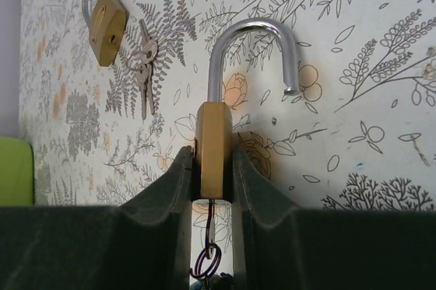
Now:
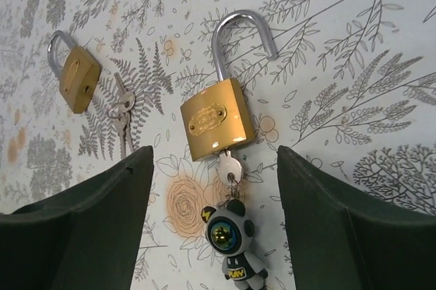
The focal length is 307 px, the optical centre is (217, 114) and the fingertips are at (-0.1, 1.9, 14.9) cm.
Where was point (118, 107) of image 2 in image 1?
[141, 58]
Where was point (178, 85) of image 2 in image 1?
[202, 29]
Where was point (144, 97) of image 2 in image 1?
[166, 46]
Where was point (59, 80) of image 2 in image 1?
[89, 30]
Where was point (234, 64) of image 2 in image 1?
out of view
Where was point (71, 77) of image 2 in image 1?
[97, 25]
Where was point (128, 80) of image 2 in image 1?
[153, 27]
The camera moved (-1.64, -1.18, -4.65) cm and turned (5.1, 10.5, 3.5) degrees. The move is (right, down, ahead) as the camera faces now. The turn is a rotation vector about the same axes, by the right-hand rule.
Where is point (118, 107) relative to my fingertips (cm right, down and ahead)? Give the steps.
Match in image 1: (141, 58)
Lens distortion: small
Corrected for the turn = (141, 58) rotated by (-5.1, -10.5, -3.5) degrees = (76, 90)
Disparity in x = 76 - 118 = -42 px
Pixels from centre = 76 - 217 = -141 px
Depth = (focal length * move right - pixels from centre * move ahead) / disparity = (307 * (-1.64) - (-141) * (-4.65)) / (-42) = (-503.48 - 655.65) / (-42) = -1159.13 / (-42) = 27.6 cm
Right of the camera = (x - centre x) * depth / focal length = (118 - 217) * 27.6 / 307 = -8.9 cm
Down from the camera = (y - centre y) * depth / focal length = (107 - 114) * 27.6 / 307 = -0.6 cm
Offset = (right, down, depth) - fingertips = (-8.9, -0.6, 27.6) - (-0.1, 1.9, 14.9) = (-8.8, -2.5, 12.7) cm
Would closing now pinch that exact spot? no
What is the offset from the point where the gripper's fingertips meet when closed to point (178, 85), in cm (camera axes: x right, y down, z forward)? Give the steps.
Match in image 1: (202, 29)
Lens distortion: small
Corrected for the turn = (202, 29) rotated by (-5.1, -10.5, -3.5) degrees = (141, 59)
Disparity in x = 141 - 178 = -37 px
Pixels from centre = 141 - 217 = -76 px
Depth = (focal length * move right - pixels from centre * move ahead) / disparity = (307 * (-1.64) - (-76) * (-4.65)) / (-37) = (-503.48 - 353.4) / (-37) = -856.88 / (-37) = 23.2 cm
Right of the camera = (x - centre x) * depth / focal length = (178 - 217) * 23.2 / 307 = -2.9 cm
Down from the camera = (y - centre y) * depth / focal length = (85 - 114) * 23.2 / 307 = -2.2 cm
Offset = (right, down, depth) - fingertips = (-2.9, -2.2, 23.2) - (-0.1, 1.9, 14.9) = (-2.8, -4.1, 8.3) cm
Would closing now pinch that exact spot? no
